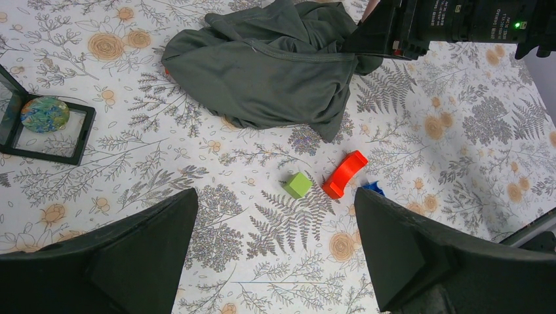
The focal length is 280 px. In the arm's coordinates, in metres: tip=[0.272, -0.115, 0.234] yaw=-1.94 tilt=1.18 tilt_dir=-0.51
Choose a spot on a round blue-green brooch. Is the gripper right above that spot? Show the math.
Round blue-green brooch: at (44, 114)
Going straight down, the gripper lands at: (217, 221)
Gap right in the image ≈ -0.195 m
Gap up in the image ≈ 0.106 m
Image right, in the arm's axes = (cos(yaw), sin(yaw)) = (cos(-1.94), sin(-1.94)) = (-0.361, -0.933)
Image up, in the arm's axes = (-sin(yaw), cos(yaw)) = (0.933, -0.361)
Move = gap right × image right + gap up × image up = -0.195 × (-0.361, -0.933) + 0.106 × (0.933, -0.361) = (0.169, 0.144) m
New position = tip + move = (0.272, -0.115) + (0.169, 0.144) = (0.441, 0.029) m
Distance to move = √(0.169² + 0.144²) = 0.222 m
Lined up (within 0.02 m)? 0.222 ≥ 0.02, so no
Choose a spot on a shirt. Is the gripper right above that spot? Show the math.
Shirt: at (261, 72)
Going straight down, the gripper lands at: (217, 221)
Gap right in the image ≈ 0.039 m
Gap up in the image ≈ 0.193 m
Image right, in the arm's axes = (cos(yaw), sin(yaw)) = (cos(-1.94), sin(-1.94)) = (-0.361, -0.933)
Image up, in the arm's axes = (-sin(yaw), cos(yaw)) = (0.933, -0.361)
Move = gap right × image right + gap up × image up = 0.039 × (-0.361, -0.933) + 0.193 × (0.933, -0.361) = (0.166, -0.106) m
New position = tip + move = (0.272, -0.115) + (0.166, -0.106) = (0.438, -0.221) m
Distance to move = √(0.166² + (-0.106)²) = 0.197 m
Lined up (within 0.02 m)? 0.197 ≥ 0.02, so no
